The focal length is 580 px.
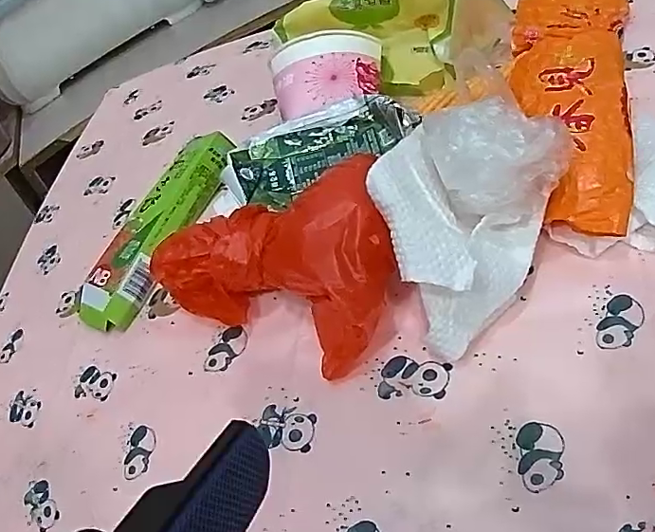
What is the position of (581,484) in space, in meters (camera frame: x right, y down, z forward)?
(0.101, 0.093, 0.215)

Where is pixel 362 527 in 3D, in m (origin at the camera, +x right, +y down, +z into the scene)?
(0.010, 0.115, 0.242)

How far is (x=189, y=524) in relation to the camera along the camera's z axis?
8.6 cm

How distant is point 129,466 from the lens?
0.313 metres

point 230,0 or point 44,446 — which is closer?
point 44,446

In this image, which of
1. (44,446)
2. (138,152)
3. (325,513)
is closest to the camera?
(325,513)

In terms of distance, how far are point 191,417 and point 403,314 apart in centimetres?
13.4

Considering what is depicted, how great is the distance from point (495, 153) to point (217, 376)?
0.648 feet

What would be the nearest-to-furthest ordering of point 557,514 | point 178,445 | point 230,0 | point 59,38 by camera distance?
1. point 557,514
2. point 178,445
3. point 59,38
4. point 230,0

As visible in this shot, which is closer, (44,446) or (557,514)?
(557,514)

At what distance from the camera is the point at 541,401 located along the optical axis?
248 mm

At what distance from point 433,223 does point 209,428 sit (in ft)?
0.543

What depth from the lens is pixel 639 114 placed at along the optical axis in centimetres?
35.1

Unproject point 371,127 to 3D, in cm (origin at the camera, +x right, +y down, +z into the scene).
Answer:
(2.6, -9.0, 37.4)

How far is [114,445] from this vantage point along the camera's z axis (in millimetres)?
326

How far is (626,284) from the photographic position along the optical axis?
271 millimetres

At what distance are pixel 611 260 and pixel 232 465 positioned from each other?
0.819ft

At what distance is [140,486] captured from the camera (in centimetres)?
30.2

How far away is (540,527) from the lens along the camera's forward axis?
0.210 m

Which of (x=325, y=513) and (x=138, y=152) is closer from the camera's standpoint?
(x=325, y=513)

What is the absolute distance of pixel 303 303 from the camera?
33.9 centimetres

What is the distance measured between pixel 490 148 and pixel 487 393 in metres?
0.115

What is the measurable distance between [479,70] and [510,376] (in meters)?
0.254
